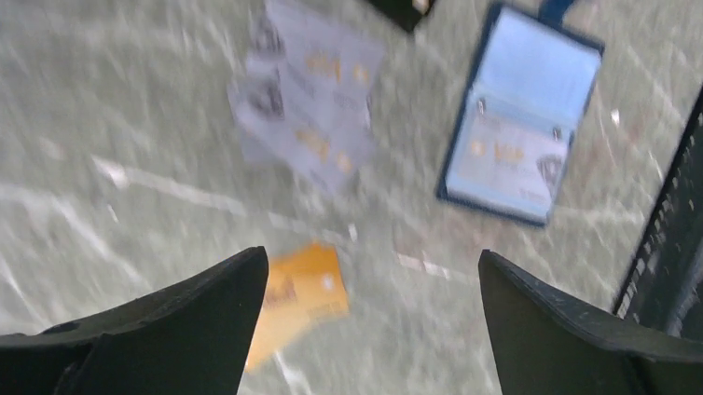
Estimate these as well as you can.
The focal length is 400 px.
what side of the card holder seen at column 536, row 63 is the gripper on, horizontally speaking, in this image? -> Left
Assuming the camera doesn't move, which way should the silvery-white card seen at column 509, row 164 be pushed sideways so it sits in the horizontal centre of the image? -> Left
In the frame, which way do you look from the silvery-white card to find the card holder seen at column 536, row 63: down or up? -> Up
